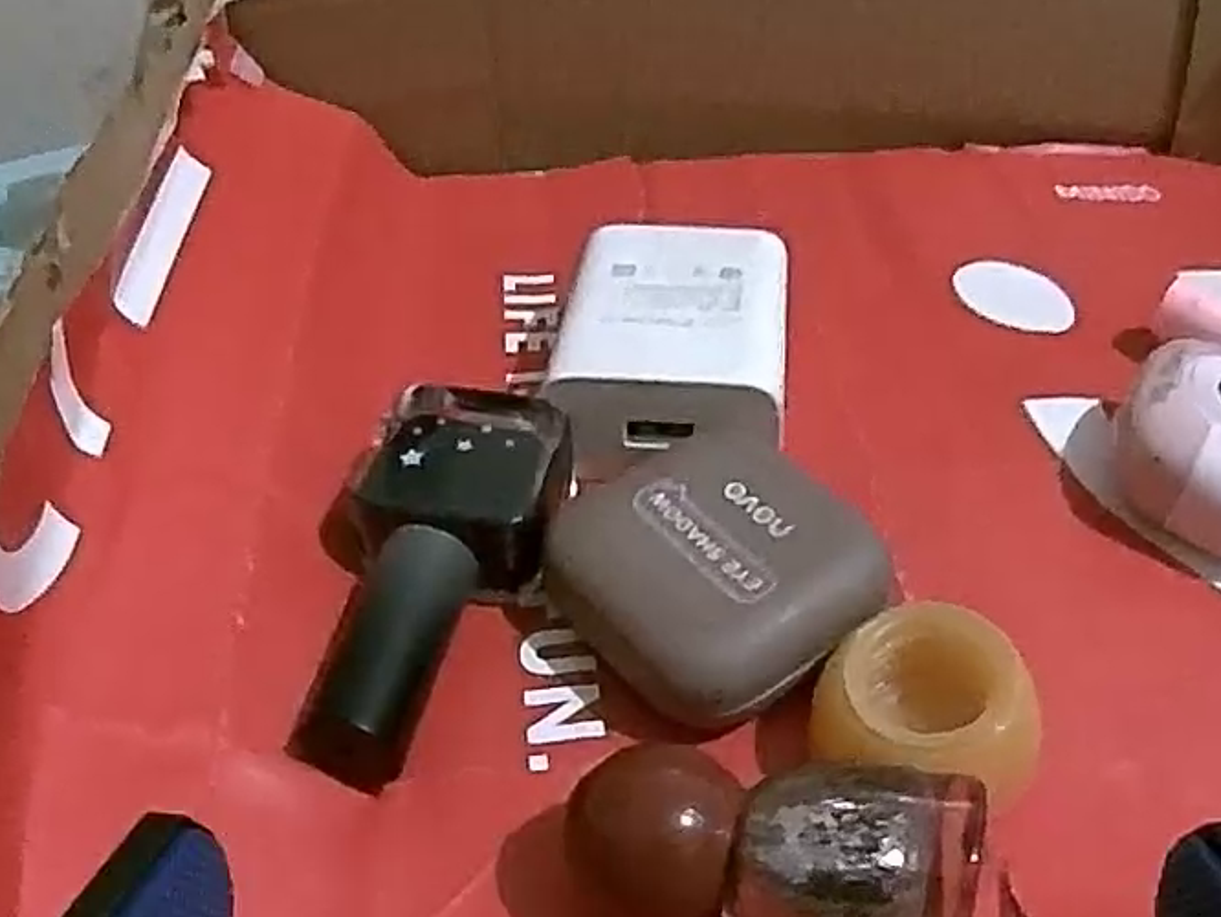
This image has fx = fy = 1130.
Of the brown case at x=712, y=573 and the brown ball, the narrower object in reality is the brown ball.
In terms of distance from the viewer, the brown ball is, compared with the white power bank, closer.
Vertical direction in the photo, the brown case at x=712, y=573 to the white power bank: up.
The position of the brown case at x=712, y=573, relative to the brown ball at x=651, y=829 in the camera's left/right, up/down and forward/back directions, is 0.8 cm to the right, 3.1 cm up and 3.7 cm forward.
